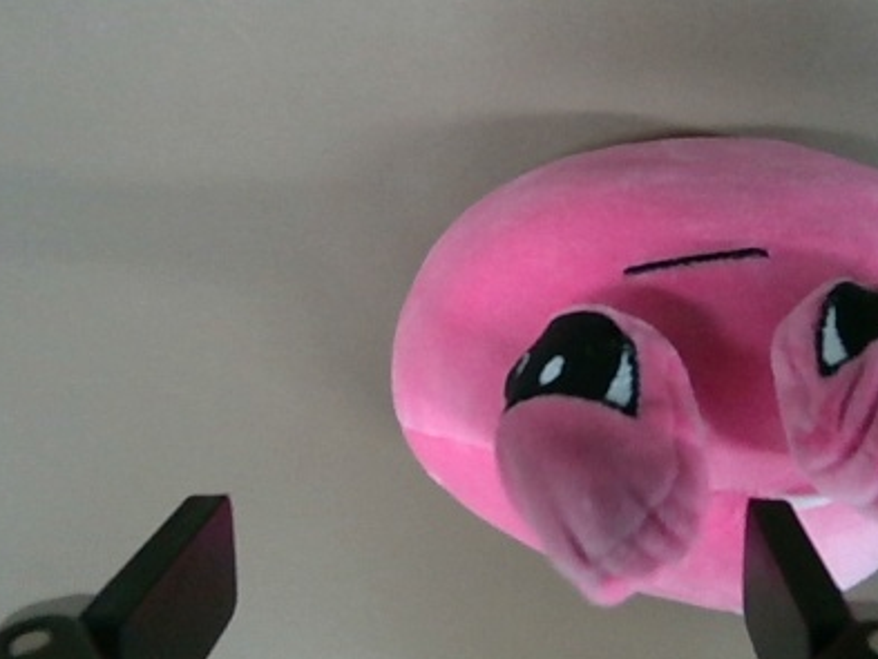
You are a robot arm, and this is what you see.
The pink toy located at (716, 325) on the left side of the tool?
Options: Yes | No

No

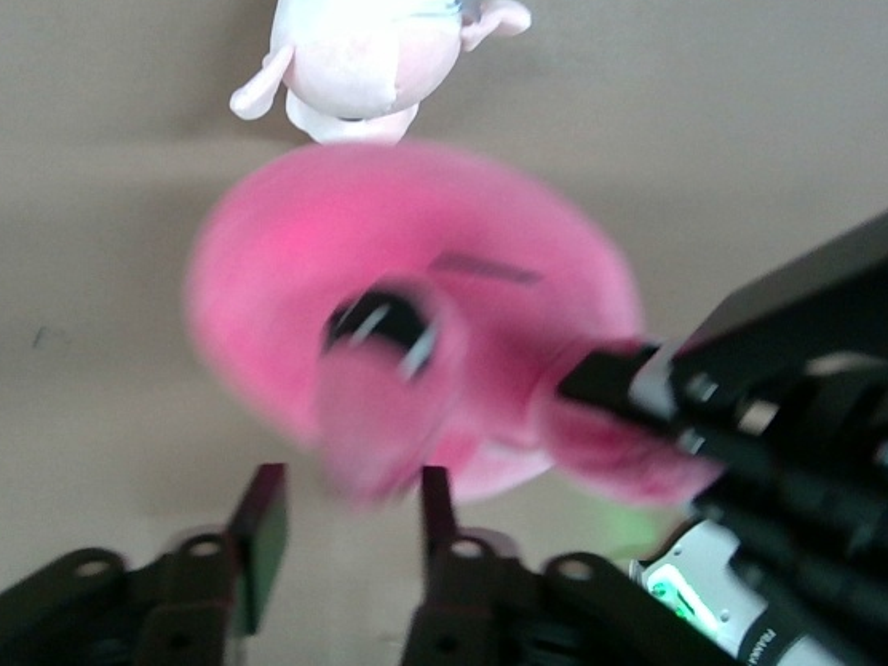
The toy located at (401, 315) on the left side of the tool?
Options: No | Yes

No

